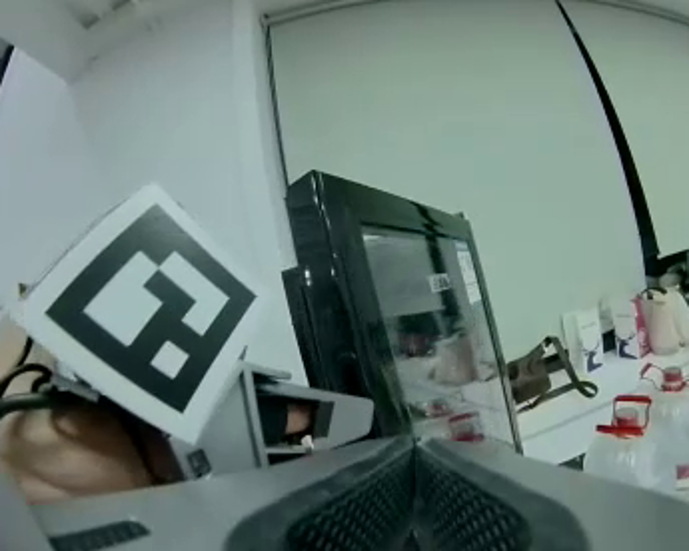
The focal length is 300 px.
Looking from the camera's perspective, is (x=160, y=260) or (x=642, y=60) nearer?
(x=160, y=260)

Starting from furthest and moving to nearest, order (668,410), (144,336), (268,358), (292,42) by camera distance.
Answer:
(292,42) → (268,358) → (668,410) → (144,336)

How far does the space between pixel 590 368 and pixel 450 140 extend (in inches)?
51.43

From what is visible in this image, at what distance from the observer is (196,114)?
4.229ft

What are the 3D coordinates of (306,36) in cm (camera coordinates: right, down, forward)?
(-26.3, -129.5, 143.7)

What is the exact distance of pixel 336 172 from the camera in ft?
4.462

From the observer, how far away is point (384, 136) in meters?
1.347

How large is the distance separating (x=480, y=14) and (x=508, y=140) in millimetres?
880

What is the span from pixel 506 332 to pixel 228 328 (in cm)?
139.1

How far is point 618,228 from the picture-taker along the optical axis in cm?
118.6

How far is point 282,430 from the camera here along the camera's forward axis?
0.145 m

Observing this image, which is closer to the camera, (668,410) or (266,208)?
(668,410)

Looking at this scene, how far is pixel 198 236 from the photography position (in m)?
0.121

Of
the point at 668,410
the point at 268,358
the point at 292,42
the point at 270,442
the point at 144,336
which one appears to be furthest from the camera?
the point at 292,42

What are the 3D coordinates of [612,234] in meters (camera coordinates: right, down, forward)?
(1.388, -0.229, 1.190)

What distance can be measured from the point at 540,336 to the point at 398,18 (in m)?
1.880

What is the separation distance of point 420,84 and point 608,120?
1.135 m

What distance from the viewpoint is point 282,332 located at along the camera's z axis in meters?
1.138

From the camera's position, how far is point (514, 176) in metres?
1.269

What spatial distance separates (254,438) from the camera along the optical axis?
4.72 inches

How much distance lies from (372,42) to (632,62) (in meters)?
1.733

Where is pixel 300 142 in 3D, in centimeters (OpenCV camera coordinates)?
(-22.3, -62.4, 139.0)
